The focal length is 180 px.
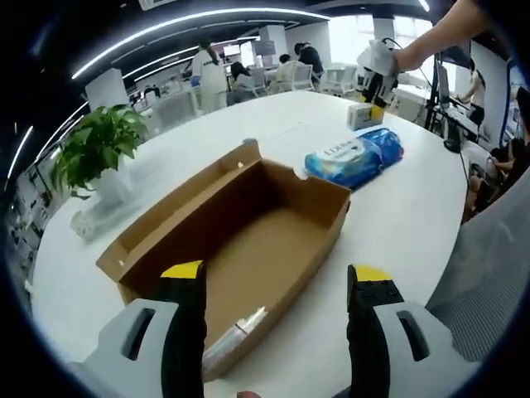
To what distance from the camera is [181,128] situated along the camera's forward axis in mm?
813

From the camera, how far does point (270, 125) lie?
2.029 feet

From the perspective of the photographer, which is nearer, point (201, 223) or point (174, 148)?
point (201, 223)

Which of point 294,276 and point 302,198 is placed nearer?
point 294,276

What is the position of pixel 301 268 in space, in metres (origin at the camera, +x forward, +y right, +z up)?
(0.223, 0.040, -0.104)

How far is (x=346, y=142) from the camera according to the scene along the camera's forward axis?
0.333 meters

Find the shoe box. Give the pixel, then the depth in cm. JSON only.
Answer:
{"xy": [240, 241], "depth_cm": 27.0}

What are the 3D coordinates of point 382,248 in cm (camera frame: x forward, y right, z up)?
(22.3, 16.9, -8.7)

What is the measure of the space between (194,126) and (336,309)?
924mm

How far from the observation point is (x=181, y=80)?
452.2cm

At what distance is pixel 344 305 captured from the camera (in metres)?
0.175

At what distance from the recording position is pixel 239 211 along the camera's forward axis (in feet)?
0.918

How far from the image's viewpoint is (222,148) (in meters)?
0.530

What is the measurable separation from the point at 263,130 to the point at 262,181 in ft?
1.169

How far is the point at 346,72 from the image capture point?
8.815 ft

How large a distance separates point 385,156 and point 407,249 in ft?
0.757

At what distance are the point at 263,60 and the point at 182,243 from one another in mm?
4079

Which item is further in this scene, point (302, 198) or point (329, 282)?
point (302, 198)
